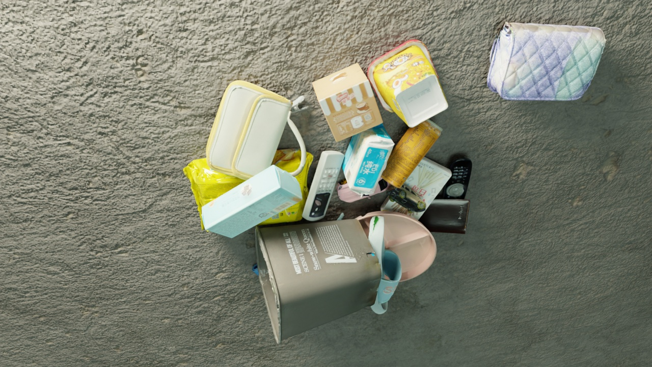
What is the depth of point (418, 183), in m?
1.006
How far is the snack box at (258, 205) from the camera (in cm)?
84.7
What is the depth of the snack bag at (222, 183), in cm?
93.5
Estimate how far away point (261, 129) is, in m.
0.799
